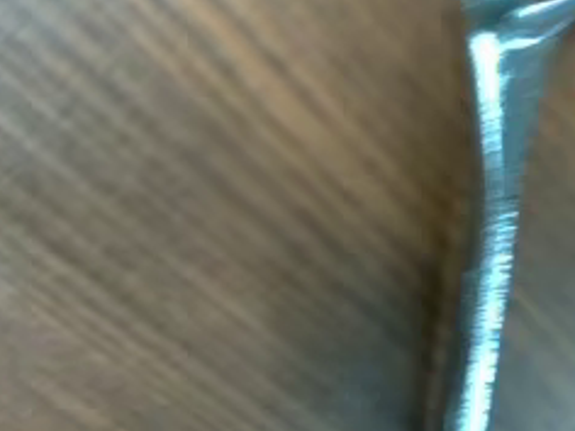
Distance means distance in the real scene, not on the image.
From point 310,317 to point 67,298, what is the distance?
0.117 ft

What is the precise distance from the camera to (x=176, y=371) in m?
0.121

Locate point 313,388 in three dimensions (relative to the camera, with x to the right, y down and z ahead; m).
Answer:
(0.004, 0.027, 0.123)

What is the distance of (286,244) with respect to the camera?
116 mm

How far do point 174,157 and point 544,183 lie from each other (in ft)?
0.176

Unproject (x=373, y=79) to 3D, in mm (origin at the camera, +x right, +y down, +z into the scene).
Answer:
(12, -19, 109)

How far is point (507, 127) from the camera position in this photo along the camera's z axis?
11.2cm

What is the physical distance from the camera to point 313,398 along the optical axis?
124 mm

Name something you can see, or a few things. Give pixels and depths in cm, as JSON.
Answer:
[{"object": "bent metal wrench", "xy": [488, 276], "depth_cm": 11.8}]

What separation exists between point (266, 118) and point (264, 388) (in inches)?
1.66

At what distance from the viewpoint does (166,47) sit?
4.19 inches

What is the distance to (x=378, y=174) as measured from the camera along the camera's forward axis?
0.113m

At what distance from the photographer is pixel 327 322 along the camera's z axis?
0.120m

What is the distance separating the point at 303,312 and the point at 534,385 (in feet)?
0.132

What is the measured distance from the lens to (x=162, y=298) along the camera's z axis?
11.7 centimetres
